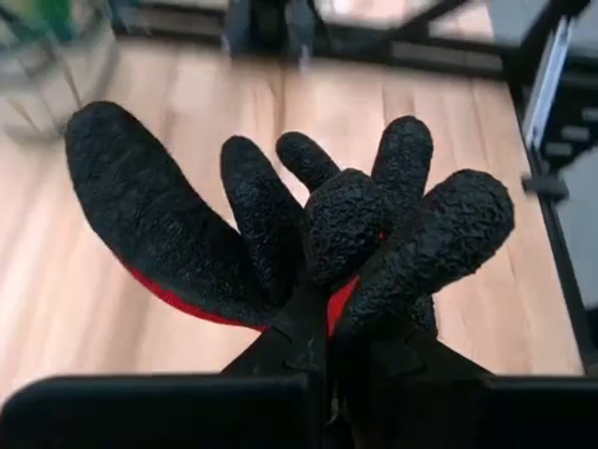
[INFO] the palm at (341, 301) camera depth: 8.9 centimeters.
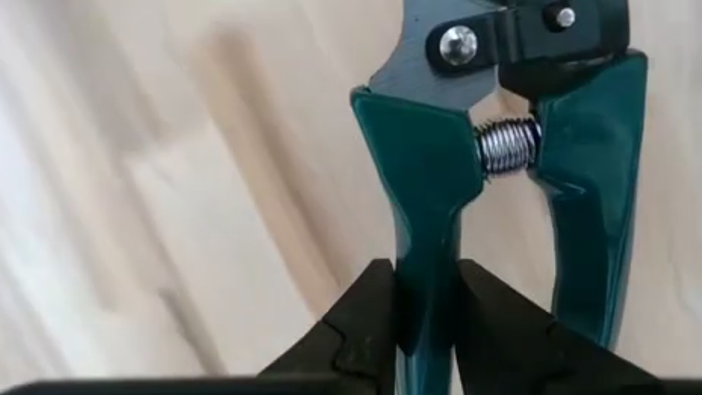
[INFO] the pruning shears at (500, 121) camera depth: 8.6 centimeters.
